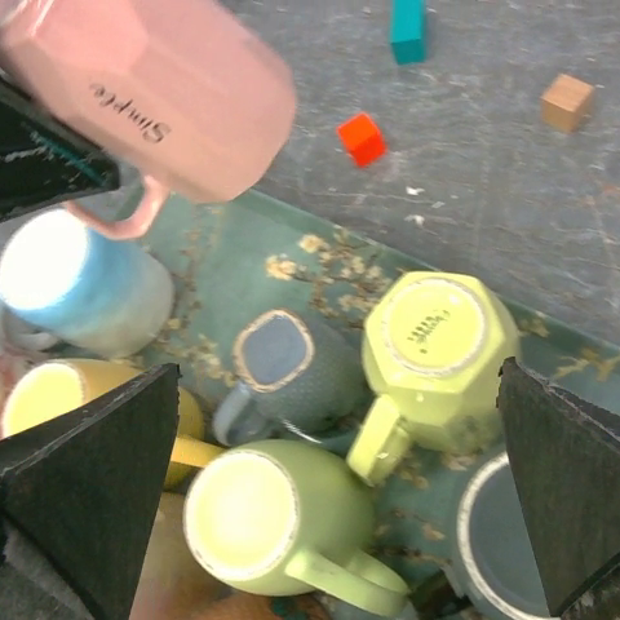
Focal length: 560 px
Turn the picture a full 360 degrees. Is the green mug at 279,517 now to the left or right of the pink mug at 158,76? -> Right
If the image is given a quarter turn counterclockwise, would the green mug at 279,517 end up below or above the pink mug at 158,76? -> Above
